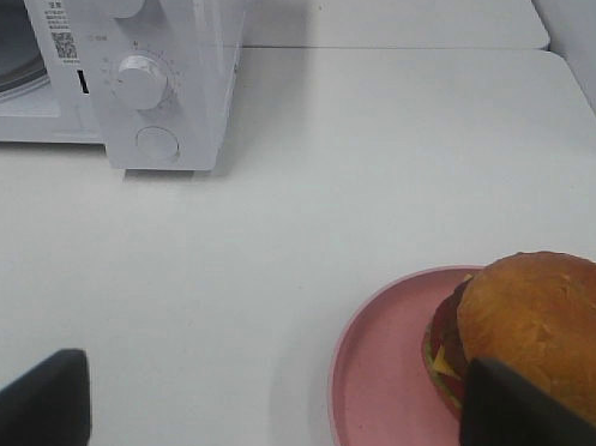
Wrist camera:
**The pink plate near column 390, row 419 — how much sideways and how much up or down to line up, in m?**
Right: 0.068 m, down: 0.156 m.

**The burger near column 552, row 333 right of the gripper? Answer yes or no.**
Yes.

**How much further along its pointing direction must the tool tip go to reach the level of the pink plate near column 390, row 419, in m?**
0.195 m.

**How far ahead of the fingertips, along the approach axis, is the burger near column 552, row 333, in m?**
0.155 m.

